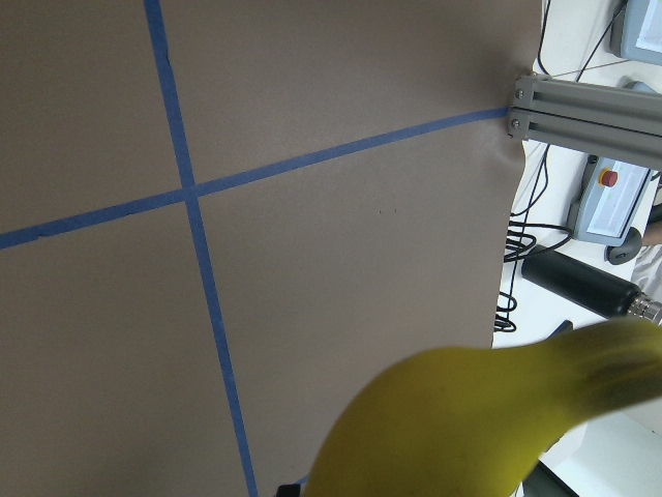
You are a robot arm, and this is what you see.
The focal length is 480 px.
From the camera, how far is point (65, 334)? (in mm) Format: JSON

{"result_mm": 351}

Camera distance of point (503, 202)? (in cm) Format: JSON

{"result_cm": 59.9}

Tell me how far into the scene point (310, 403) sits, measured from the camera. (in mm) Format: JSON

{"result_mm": 539}

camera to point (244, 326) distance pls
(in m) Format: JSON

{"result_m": 0.444}

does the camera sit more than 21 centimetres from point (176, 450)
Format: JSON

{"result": true}

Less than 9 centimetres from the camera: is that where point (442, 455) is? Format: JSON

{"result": false}

